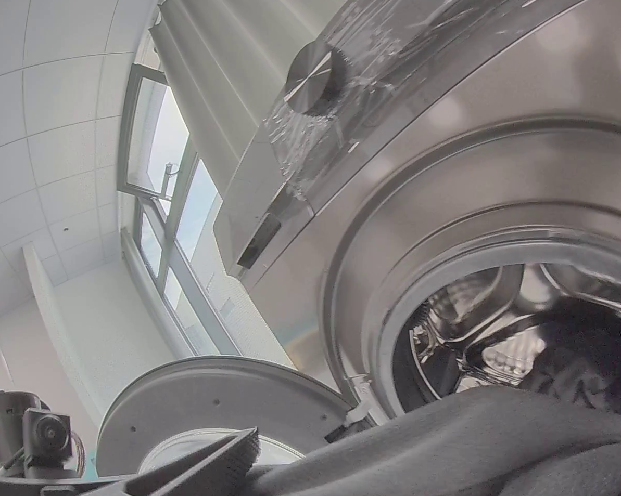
Which is the closer of the two, the point at (x=506, y=64) or the point at (x=131, y=239)? Answer in a sentence.
=> The point at (x=506, y=64) sits closer.
how far behind the point at (x=479, y=128), depth-wise, is the point at (x=352, y=159)? Tell me briefly.
=> Estimated 7.0cm.
Checking: how far is the point at (x=248, y=362) from my camera right now? Tell me briefly.
=> About 31.4cm from the camera.
Tell me the distance from the camera to the point at (x=505, y=374). Answer in a sentence.
=> That's 41.8cm.
how far between the point at (x=264, y=148) and the point at (x=352, y=159)
Answer in a sentence.
=> It's about 11.6cm.
Camera distance of the point at (x=264, y=148)? Tell me briefly.
=> Approximately 28.9cm.
I'm wondering how far the point at (x=479, y=128) is from the point at (x=248, y=362). Tell me briefly.
=> Roughly 32.8cm in a straight line.
